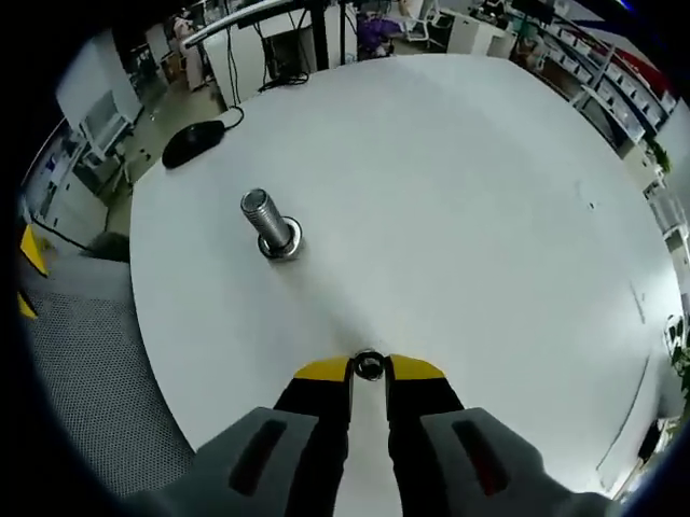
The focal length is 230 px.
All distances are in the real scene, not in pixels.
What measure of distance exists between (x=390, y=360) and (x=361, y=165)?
18.1 cm

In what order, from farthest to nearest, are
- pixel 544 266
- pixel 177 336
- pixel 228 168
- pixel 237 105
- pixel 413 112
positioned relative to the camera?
pixel 237 105
pixel 413 112
pixel 228 168
pixel 544 266
pixel 177 336

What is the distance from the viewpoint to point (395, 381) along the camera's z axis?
8.1 cm

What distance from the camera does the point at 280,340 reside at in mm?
154

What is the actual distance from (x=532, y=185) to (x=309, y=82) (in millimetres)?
374

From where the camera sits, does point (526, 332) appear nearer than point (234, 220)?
Yes

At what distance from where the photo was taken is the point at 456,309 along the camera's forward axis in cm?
16.2

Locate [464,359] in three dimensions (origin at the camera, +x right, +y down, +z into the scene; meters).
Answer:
(0.080, 0.079, 0.147)

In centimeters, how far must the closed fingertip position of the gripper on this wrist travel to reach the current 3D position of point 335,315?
4.6

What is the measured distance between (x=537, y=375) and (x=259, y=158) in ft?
1.190

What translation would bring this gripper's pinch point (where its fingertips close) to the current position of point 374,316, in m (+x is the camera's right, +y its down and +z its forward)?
(-0.001, -0.011, 0.034)

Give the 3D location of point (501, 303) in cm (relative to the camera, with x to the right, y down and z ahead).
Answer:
(12.0, 4.0, 16.3)

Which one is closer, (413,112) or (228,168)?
(228,168)

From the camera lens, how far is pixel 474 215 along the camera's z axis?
0.193m

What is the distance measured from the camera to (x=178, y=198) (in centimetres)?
20.8

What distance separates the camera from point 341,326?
0.158 metres

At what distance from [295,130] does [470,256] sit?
240 mm

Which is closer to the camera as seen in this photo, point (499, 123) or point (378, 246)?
point (378, 246)

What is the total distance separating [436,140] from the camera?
0.760 ft

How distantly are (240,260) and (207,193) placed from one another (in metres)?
0.107

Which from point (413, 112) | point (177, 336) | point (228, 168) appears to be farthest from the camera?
point (413, 112)

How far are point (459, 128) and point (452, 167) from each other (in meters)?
0.086

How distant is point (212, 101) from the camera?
5.069 feet

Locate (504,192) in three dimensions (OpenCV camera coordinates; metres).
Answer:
(0.158, -0.070, 0.206)

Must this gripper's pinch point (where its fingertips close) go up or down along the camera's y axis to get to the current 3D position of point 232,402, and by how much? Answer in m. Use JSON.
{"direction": "down", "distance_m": 0.063}

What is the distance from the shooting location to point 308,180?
0.208 metres

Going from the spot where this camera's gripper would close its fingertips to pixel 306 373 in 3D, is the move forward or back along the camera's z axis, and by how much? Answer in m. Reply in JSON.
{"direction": "back", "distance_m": 0.041}
